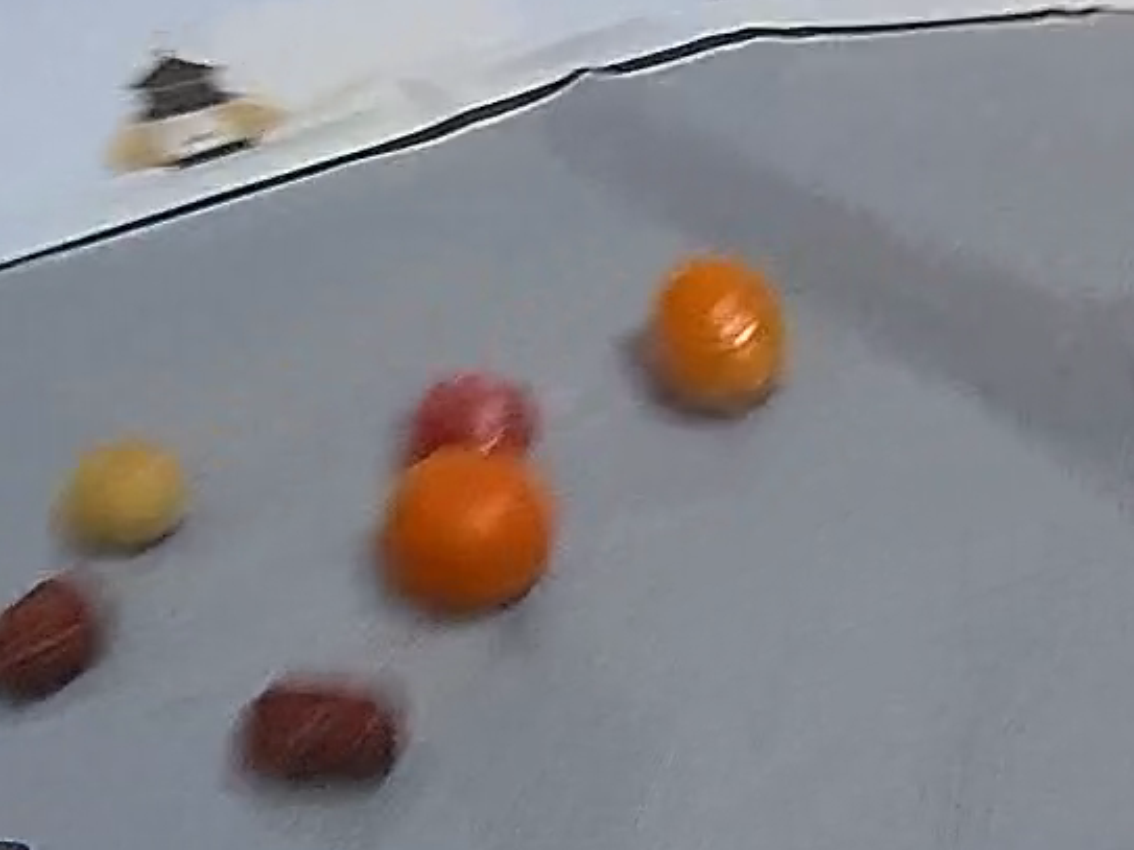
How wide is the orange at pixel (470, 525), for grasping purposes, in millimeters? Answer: The orange at pixel (470, 525): about 37 mm.
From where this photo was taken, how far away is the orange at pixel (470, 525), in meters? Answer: 0.340 m, roughly.
